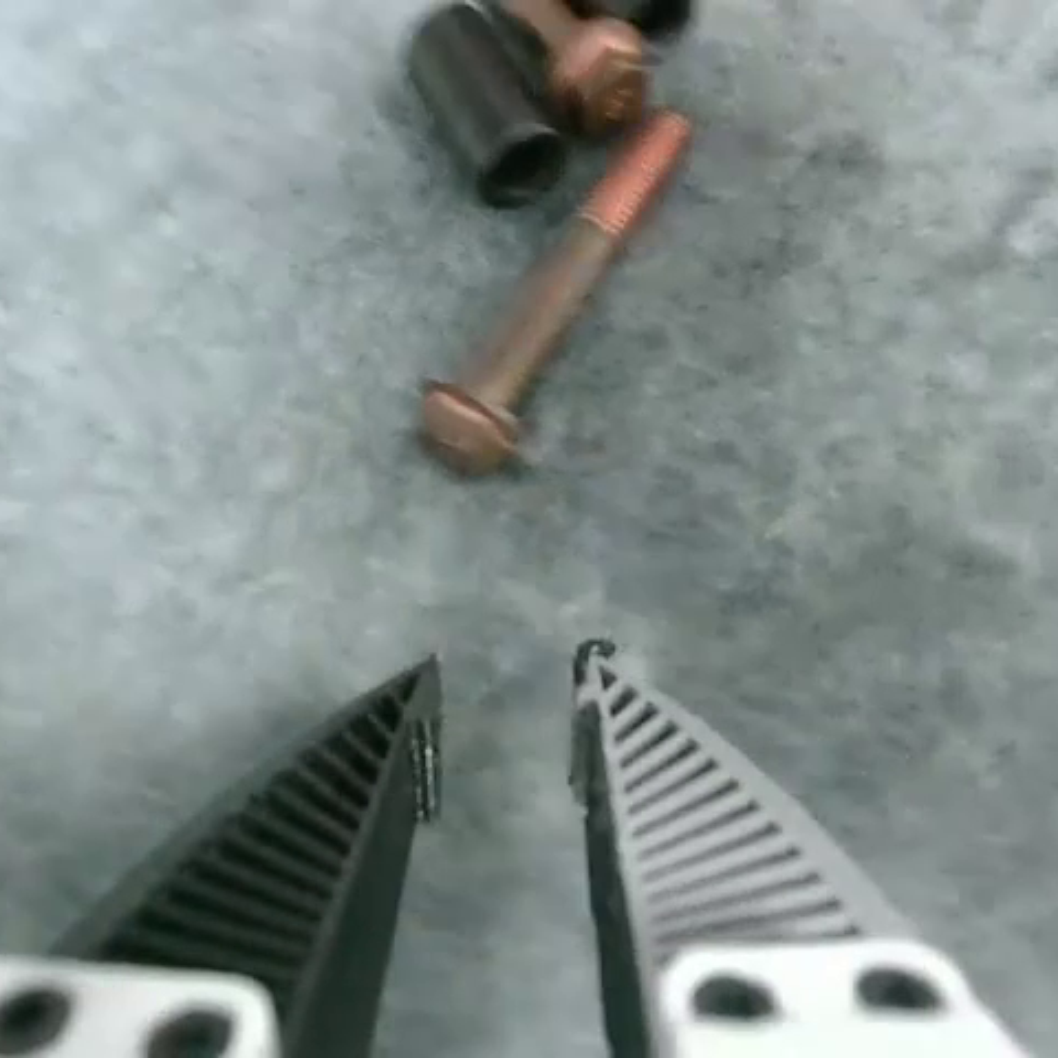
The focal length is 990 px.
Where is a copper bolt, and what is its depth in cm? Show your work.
Pixel: (468, 413)
Endpoints: (445, 462), (622, 150)
Apparent size = √((622 - 445)² + (462 - 150)²) = 359 px
Actual size ≈ 6.2 cm
Depth = focal length · actual size / apparent size = 990 · 6.2 / 359 = 17.1 cm
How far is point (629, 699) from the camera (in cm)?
11.9
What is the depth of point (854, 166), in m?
0.162
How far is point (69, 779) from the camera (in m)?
0.167
